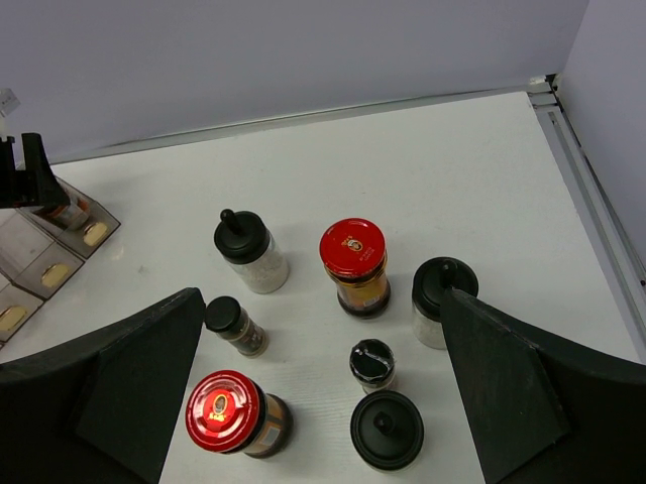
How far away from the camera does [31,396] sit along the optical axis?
64mm

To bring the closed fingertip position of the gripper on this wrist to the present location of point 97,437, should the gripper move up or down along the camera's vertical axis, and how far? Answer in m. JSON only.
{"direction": "down", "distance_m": 0.020}

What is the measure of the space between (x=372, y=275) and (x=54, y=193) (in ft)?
1.586

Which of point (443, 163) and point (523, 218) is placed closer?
point (523, 218)

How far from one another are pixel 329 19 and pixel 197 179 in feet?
1.071

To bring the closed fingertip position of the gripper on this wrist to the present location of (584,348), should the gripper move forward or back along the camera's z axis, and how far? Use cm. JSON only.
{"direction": "back", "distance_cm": 6.2}

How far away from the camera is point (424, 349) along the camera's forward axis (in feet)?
1.503

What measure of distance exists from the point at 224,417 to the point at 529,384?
300mm

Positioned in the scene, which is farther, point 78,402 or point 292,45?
point 292,45

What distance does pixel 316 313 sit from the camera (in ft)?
1.663

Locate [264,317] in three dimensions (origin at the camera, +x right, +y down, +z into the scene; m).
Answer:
(-0.071, 0.100, 0.518)

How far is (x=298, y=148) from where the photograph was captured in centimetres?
66.3

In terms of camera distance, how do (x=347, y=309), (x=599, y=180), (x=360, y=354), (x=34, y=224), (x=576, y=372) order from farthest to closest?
1. (x=34, y=224)
2. (x=599, y=180)
3. (x=347, y=309)
4. (x=360, y=354)
5. (x=576, y=372)

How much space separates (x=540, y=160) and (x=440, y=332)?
320mm

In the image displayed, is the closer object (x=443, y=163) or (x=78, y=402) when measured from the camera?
(x=78, y=402)

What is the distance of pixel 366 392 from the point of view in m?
0.422

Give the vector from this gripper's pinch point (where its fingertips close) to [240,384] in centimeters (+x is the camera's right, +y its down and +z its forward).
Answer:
(-6.8, 10.4, 19.5)

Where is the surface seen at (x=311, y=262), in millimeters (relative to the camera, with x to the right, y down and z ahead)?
(-11, 30, 546)

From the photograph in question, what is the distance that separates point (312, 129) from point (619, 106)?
0.437 meters

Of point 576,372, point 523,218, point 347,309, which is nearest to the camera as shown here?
point 576,372

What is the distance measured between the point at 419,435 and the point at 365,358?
7.6 cm

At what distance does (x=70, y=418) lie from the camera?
0.073 meters

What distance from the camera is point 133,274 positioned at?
1.950ft

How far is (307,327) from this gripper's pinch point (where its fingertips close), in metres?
0.362

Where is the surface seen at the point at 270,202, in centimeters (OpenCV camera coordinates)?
(-7.6, -5.9, 61.6)

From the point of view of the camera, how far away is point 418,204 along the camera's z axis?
0.562m

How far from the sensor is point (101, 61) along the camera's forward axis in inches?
24.80
